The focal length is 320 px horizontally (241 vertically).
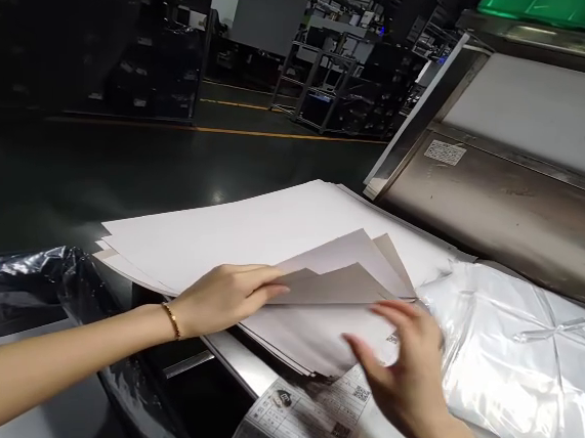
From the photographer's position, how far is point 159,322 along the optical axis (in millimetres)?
217

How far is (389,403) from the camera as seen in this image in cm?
20.7

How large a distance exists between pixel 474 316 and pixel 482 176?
37.1cm

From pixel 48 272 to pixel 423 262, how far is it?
605 millimetres

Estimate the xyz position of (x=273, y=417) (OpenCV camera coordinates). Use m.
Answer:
(-0.016, 0.224, 0.248)

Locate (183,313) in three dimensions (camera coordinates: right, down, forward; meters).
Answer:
(-0.079, 0.091, 0.222)

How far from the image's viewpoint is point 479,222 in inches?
25.52

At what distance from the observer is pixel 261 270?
25.4 cm

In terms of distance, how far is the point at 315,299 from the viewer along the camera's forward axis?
0.287 metres

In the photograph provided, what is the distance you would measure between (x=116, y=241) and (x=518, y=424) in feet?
1.616

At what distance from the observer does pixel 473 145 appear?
0.620 meters

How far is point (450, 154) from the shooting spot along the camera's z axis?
64.5 cm

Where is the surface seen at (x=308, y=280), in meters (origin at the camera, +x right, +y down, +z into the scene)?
(0.014, 0.071, 0.268)

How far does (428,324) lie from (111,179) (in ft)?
6.778

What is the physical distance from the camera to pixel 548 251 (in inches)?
22.98

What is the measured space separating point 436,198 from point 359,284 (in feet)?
1.593

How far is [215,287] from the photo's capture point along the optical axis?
23.5 centimetres
